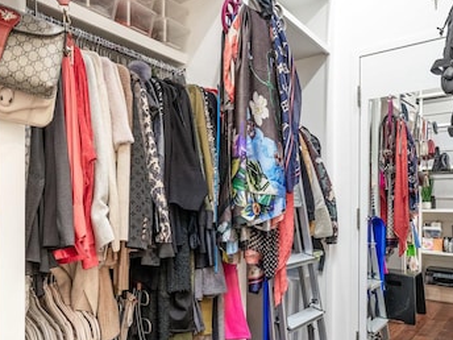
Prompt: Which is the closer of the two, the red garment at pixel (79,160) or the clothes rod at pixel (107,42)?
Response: red garment

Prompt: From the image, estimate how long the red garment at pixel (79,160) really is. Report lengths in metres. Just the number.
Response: 0.62

